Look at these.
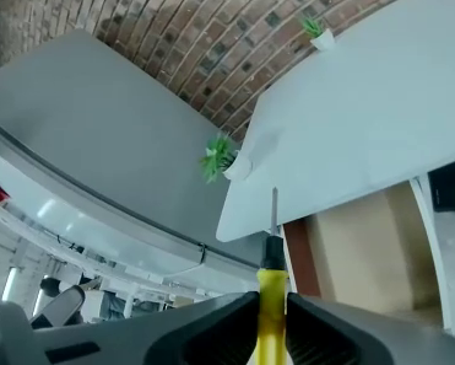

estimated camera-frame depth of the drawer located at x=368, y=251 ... 30.6 centimetres
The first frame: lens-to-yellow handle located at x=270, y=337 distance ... 8.9 centimetres
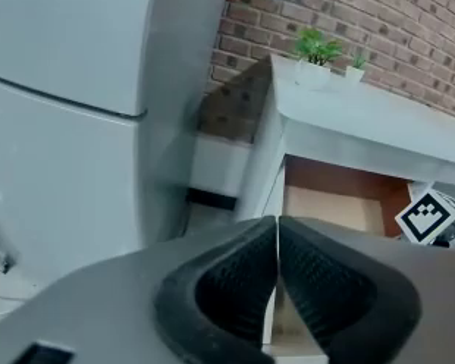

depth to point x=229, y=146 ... 90.1 centimetres
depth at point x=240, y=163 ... 94.3 centimetres
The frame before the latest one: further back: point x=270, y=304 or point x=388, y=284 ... Point x=388, y=284
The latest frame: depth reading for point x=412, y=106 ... 55.2 centimetres
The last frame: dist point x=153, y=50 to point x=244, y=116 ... 66.7 centimetres
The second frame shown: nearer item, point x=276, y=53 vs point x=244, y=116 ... Point x=276, y=53
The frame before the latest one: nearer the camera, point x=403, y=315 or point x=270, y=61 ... Point x=403, y=315
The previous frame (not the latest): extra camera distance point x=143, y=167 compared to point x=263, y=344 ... 41.8 centimetres
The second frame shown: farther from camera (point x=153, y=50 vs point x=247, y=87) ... Point x=247, y=87
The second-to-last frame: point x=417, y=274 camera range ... 21.4 centimetres
